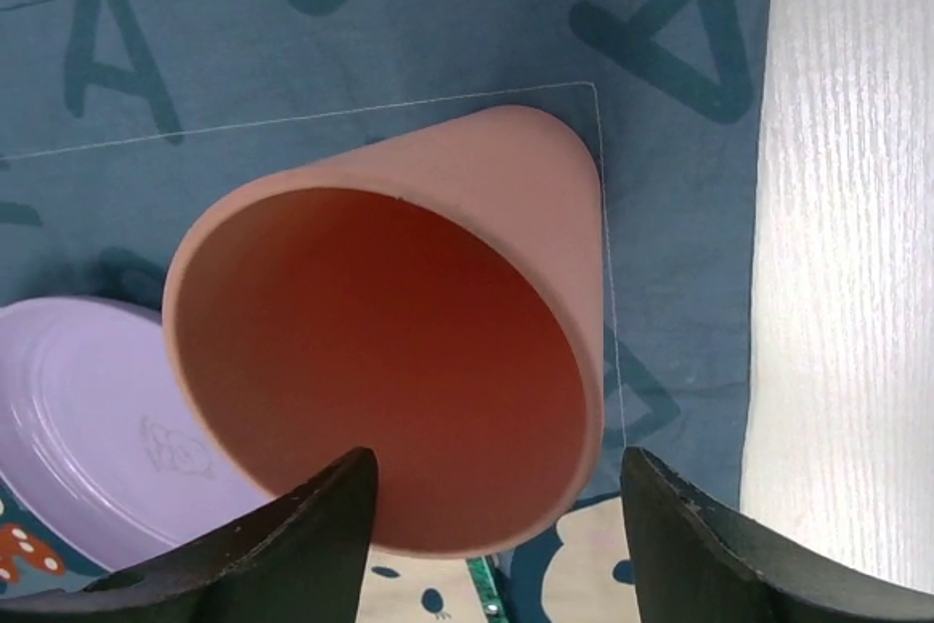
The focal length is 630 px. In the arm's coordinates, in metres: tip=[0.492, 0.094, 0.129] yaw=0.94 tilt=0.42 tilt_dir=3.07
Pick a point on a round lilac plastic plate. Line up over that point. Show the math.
Round lilac plastic plate: pixel (108, 458)
Going straight down, the gripper lands at: (505, 434)
Gap right in the image ≈ -0.252 m
Gap up in the image ≈ -0.127 m
Image right, in the arm's axes = (cos(yaw), sin(yaw)) = (cos(0.94), sin(0.94)) = (0.590, 0.808)
Image up, in the arm's axes = (-sin(yaw), cos(yaw)) = (-0.808, 0.590)
Move = gap right · image right + gap up · image up = -0.252 · (0.590, 0.808) + (-0.127) · (-0.808, 0.590) = (-0.046, -0.279) m
Target = tip + move = (0.492, 0.094) + (-0.046, -0.279) = (0.446, -0.185) m
Distance to move = √((-0.046)² + (-0.279)²) = 0.283 m
Lined up already (within 0.02 m)? 0.283 ≥ 0.02, so no
